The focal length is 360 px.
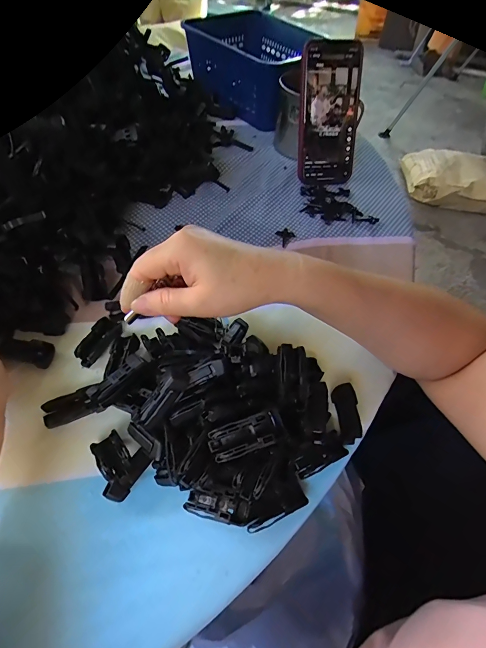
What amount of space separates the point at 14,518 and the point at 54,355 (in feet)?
0.416

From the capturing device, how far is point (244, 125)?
60.6cm

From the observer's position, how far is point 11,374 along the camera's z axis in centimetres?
30.0

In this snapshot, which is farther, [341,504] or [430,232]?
[430,232]

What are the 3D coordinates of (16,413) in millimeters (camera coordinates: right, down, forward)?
(-180, 70, 283)

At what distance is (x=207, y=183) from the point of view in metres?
0.480

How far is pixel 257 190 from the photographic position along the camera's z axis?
0.486 m

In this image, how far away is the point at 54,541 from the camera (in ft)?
0.784

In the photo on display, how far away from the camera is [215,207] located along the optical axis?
18.24 inches

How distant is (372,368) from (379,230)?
207mm

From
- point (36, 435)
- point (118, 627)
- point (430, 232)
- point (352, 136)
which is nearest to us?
point (118, 627)

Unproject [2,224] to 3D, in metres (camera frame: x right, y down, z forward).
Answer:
(-0.217, -0.089, 0.322)

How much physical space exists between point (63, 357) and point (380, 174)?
0.507m

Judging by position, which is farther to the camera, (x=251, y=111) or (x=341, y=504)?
(x=251, y=111)

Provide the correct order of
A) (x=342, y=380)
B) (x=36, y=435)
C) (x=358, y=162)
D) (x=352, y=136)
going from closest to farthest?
(x=36, y=435) → (x=342, y=380) → (x=352, y=136) → (x=358, y=162)

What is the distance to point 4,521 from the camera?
24.3 cm

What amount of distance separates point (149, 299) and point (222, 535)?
0.170 meters

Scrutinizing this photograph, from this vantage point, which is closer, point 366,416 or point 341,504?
point 366,416

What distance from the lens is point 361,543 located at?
16.37 inches

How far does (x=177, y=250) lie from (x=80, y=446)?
0.551 feet

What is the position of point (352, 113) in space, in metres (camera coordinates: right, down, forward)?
(0.145, -0.278, 0.472)

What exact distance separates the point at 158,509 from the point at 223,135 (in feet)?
1.686

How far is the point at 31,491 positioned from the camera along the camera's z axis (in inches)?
10.03
